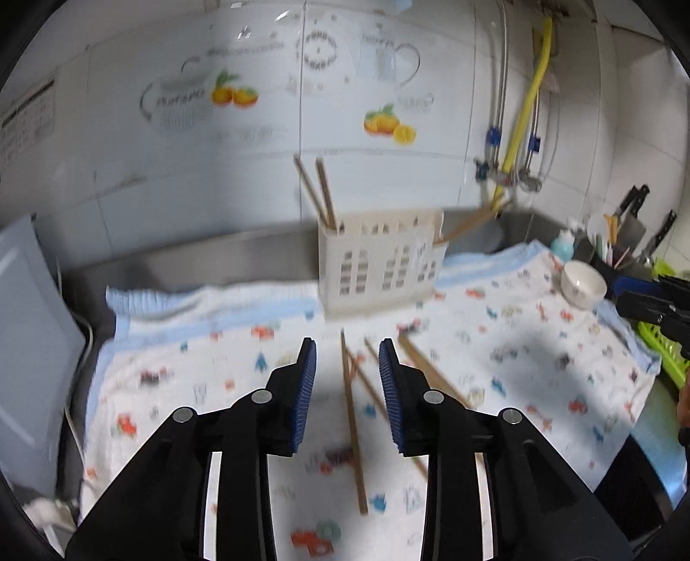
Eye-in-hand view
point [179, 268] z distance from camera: 35cm
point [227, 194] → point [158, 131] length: 15cm
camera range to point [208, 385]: 28cm
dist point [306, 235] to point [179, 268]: 21cm
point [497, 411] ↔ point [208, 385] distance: 36cm
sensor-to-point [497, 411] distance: 26cm
